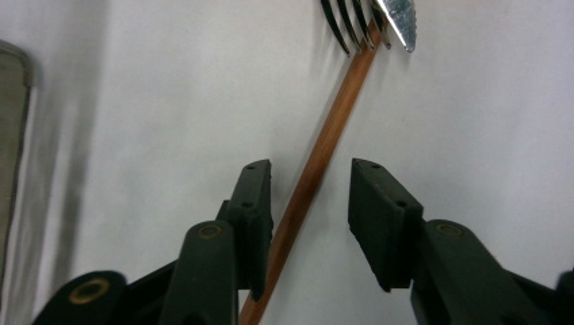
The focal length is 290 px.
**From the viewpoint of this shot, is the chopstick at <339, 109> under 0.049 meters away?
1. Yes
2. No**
2. No

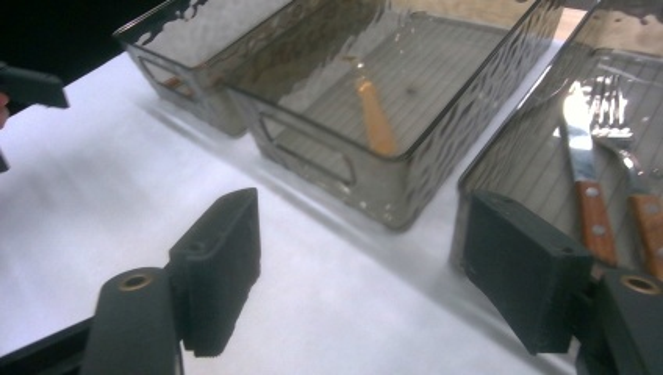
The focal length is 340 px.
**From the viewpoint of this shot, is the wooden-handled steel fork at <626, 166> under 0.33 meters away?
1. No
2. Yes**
2. Yes

